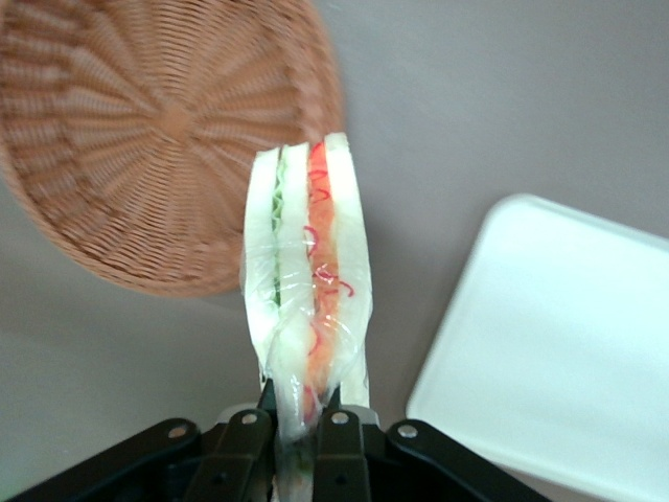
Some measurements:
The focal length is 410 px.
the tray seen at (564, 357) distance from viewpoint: 39.5 cm
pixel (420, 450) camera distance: 10.1 cm
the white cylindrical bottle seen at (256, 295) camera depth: No white cylindrical bottle visible
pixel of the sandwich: (306, 278)
